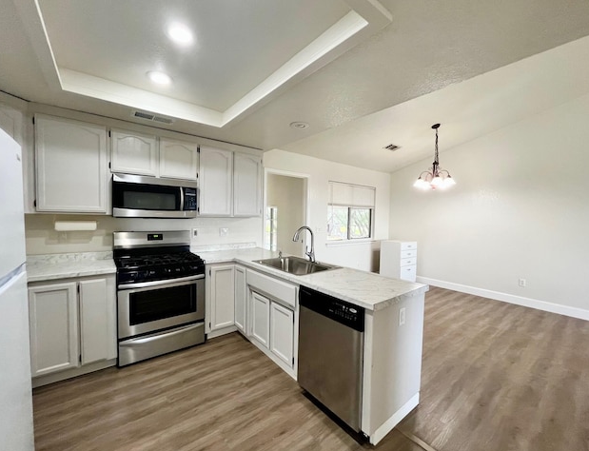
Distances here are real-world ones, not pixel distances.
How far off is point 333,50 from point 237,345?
2.86 meters

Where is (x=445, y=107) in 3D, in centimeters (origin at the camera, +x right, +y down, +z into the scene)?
(206, -161, 346)

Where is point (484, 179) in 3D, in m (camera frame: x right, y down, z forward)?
(3.49, -0.84, 4.66)

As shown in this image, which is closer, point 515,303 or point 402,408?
point 402,408

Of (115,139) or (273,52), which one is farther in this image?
(115,139)

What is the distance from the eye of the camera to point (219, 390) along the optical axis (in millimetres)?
2116

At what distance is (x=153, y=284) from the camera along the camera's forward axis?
248 centimetres

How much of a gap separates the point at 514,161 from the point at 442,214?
4.69 ft

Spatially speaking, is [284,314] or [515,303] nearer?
[284,314]

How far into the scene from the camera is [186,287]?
271cm

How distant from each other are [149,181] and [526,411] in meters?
3.91

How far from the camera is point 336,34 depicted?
147 centimetres

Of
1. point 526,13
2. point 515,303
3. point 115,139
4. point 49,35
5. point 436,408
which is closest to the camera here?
point 526,13

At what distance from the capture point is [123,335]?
2388 millimetres

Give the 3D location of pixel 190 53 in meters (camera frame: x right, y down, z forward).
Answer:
(-0.72, -1.20, 1.78)

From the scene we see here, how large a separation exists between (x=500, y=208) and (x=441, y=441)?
4.25 m

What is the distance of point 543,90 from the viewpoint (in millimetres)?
3487

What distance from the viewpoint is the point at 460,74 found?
1761 millimetres

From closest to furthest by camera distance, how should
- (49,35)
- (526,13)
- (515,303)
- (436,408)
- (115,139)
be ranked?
(526,13)
(49,35)
(436,408)
(115,139)
(515,303)

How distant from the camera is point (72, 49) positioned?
68.7 inches

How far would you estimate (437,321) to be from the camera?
360cm

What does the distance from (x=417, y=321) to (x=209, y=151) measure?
2850 millimetres

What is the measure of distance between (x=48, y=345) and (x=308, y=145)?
3.79 metres
